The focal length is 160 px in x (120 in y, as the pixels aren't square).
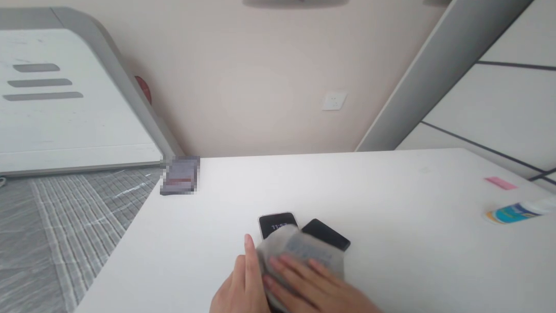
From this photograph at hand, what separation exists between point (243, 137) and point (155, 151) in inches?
15.07

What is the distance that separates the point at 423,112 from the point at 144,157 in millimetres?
1129

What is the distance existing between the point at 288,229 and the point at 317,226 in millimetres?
55

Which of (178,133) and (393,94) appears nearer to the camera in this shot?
(178,133)

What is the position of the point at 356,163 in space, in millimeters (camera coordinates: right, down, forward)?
(205, 26, 458)

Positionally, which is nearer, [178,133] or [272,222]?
[272,222]

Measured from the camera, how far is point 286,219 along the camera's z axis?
0.991 ft

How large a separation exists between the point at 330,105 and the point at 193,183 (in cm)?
73.9

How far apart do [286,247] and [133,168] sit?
0.782 metres

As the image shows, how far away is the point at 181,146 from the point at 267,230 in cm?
67.0

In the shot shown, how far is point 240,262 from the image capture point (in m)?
0.198

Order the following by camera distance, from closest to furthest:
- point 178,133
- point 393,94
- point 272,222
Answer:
point 272,222
point 178,133
point 393,94

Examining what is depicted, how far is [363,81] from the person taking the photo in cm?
80.7

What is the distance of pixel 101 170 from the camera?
0.634m

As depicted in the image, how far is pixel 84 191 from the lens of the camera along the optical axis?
533 mm

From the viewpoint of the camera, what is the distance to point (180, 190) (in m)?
0.349

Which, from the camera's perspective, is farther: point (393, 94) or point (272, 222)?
point (393, 94)

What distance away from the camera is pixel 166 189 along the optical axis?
347mm

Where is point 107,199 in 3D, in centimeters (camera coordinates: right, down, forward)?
(-61.7, 20.5, 50.8)

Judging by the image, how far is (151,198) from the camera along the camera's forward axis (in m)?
0.336

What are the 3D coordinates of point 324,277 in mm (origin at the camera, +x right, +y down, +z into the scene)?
(62, 217, 212)

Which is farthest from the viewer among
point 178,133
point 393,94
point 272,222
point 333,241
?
point 393,94

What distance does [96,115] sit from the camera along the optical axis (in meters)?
0.493
